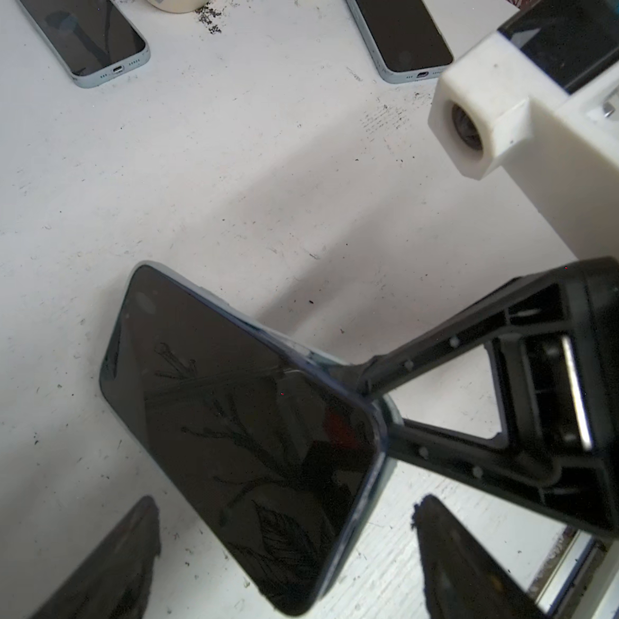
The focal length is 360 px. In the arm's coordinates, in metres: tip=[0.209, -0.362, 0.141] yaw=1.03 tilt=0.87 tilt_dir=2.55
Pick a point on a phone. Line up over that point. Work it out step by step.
Phone: at (99, 45)
Where the gripper would land: (276, 506)
Error right in the image ~ -0.158 m
Error up in the image ~ 0.343 m
Image right, in the arm's axes = (cos(yaw), sin(yaw)) = (cos(1.03), sin(1.03)) = (0.515, 0.857)
Image up, in the arm's axes = (-sin(yaw), cos(yaw)) = (-0.857, 0.515)
Move = error right * image right + error up * image up = -0.158 * (0.515, 0.857) + 0.343 * (-0.857, 0.515) = (-0.375, 0.041) m
Target = tip + move = (0.209, -0.362) + (-0.375, 0.041) = (-0.166, -0.321) m
Length of the move = sqrt((-0.375)**2 + 0.041**2) = 0.377 m
Lined up already (within 0.02 m)? 0.377 >= 0.02, so no
